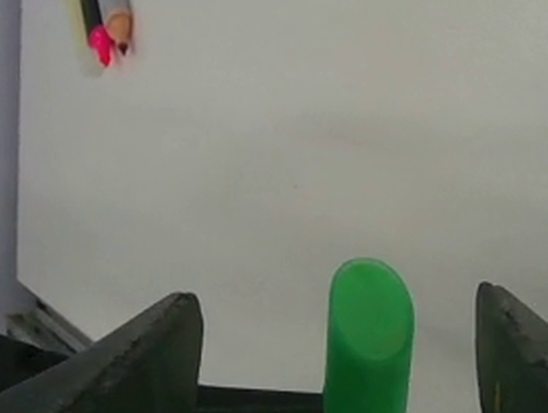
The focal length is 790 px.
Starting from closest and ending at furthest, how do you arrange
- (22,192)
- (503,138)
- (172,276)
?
(503,138) → (172,276) → (22,192)

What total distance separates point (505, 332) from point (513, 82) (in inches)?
7.16

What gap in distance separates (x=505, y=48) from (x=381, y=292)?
0.165 metres

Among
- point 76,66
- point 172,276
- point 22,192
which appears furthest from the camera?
point 22,192

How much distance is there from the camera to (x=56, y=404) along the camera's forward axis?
94mm

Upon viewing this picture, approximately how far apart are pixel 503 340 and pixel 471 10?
0.671ft

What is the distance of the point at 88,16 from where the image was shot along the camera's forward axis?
0.566 metres

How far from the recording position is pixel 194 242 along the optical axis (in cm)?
48.2

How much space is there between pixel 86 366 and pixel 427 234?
0.744ft

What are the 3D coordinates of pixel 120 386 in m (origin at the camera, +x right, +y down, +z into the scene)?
(-0.019, 0.023, 0.103)

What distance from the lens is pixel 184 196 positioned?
0.490 metres

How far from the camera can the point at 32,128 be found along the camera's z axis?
728mm

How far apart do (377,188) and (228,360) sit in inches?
6.42

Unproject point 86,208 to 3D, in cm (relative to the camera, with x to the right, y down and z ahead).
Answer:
(-14.3, 0.2, 62.7)

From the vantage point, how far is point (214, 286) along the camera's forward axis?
463 mm

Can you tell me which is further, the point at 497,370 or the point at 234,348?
the point at 234,348

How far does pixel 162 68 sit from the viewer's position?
0.508m

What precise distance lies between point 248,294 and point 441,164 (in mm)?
162

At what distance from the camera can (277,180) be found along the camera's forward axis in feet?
1.329

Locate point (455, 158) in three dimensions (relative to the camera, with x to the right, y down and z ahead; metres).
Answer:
(0.071, -0.019, 0.302)

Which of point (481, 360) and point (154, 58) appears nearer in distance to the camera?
point (481, 360)

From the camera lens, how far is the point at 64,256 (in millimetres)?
672

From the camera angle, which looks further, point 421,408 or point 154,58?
point 154,58
